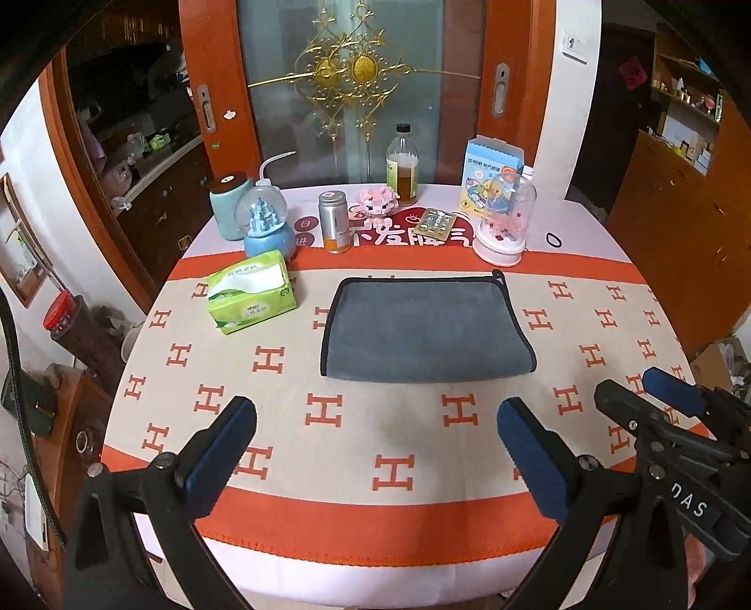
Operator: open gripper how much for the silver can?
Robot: 5.1cm
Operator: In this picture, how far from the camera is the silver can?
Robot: 46.7cm
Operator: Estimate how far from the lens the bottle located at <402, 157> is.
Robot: 56.1cm
